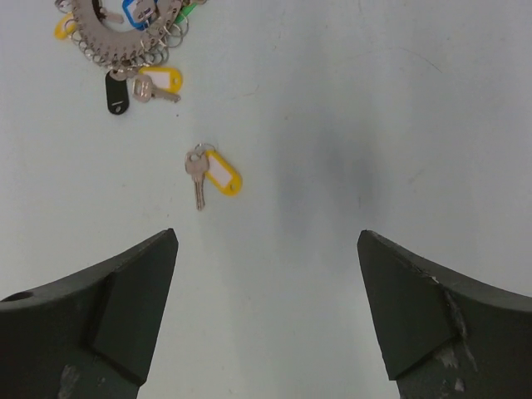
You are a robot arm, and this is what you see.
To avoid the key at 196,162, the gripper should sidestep right.
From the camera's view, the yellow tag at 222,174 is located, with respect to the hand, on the left.
